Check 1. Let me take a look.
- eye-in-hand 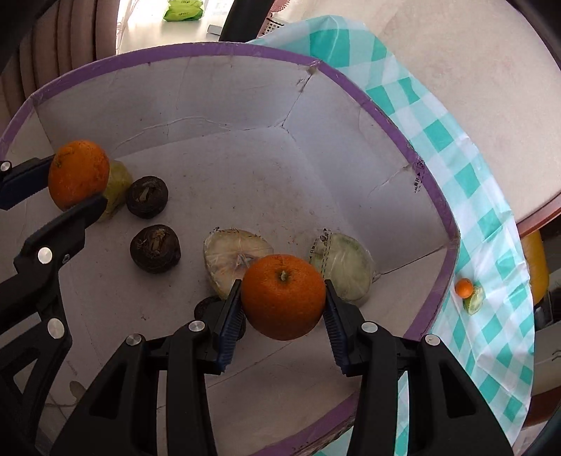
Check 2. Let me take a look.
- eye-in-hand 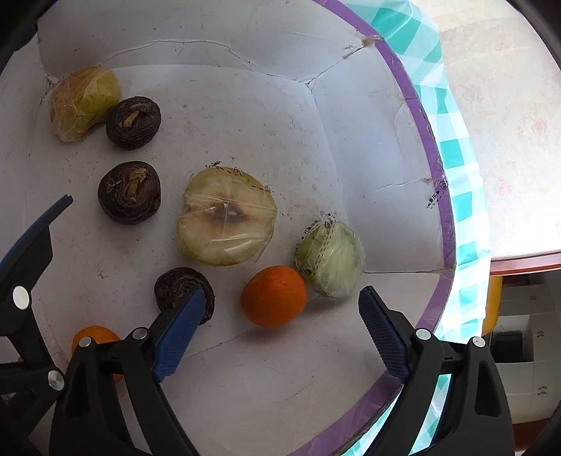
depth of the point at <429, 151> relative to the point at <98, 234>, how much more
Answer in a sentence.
Along the optical axis, the point at <429, 151> lies beyond the point at <98, 234> by 5.5 cm.
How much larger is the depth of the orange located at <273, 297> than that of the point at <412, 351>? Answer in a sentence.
The orange located at <273, 297> sits deeper in the scene than the point at <412, 351>, by 7.2 cm.
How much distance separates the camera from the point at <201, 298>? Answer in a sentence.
The camera sees the point at <201, 298> at a depth of 10.6 cm.
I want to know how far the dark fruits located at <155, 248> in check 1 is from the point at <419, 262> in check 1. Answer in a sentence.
In the real scene, the dark fruits located at <155, 248> in check 1 and the point at <419, 262> in check 1 are separated by 23.0 cm, point to point.
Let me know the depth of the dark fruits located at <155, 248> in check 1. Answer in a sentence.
The image puts the dark fruits located at <155, 248> in check 1 at a depth of 14.2 cm.
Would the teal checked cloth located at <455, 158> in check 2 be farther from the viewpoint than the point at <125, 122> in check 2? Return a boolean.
true
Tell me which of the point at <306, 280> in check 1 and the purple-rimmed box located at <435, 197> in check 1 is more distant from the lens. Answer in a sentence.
Of the point at <306, 280> in check 1 and the purple-rimmed box located at <435, 197> in check 1, the camera is farther from the purple-rimmed box located at <435, 197> in check 1.
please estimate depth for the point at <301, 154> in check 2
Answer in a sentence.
The estimated depth of the point at <301, 154> in check 2 from the camera is 20.6 cm.
